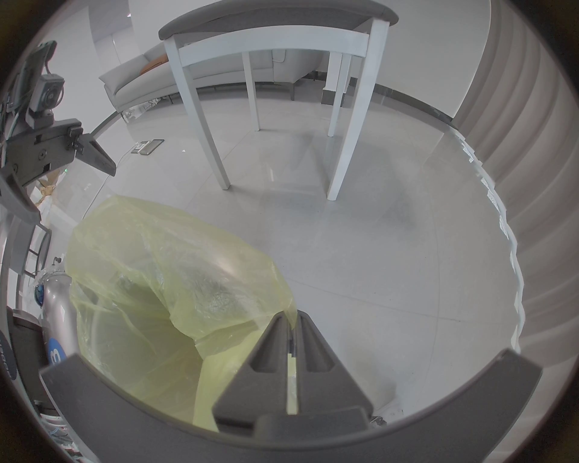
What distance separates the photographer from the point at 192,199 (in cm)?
45.6

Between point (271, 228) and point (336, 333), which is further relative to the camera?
point (271, 228)

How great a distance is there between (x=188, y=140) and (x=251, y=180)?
0.510 m

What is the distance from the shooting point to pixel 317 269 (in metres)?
0.357

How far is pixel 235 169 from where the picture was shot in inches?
20.41

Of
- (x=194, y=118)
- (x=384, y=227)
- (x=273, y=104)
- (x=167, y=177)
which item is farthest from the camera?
(x=273, y=104)

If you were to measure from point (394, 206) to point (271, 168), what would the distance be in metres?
0.426

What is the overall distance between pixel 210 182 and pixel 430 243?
74.6 centimetres

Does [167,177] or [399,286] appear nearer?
[399,286]

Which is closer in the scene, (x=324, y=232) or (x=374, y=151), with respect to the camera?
(x=324, y=232)

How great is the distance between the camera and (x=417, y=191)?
47.7 centimetres

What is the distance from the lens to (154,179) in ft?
1.699

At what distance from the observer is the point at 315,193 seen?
18.20 inches

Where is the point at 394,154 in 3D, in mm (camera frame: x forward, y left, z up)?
(575, -467, 342)

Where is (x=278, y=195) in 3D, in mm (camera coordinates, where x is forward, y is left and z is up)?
(460, 33, 108)

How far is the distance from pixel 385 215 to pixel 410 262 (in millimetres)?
152

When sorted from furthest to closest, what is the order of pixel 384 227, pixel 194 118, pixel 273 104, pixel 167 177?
1. pixel 273 104
2. pixel 167 177
3. pixel 384 227
4. pixel 194 118

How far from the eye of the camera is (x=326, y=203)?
0.445m

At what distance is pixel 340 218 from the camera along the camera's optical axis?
42.1 centimetres

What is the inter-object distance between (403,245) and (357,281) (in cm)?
18.2

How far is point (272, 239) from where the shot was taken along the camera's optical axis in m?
0.395

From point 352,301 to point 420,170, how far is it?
2.116 feet

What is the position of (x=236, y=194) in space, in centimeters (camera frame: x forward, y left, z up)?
(46.4, 16.3, 11.3)
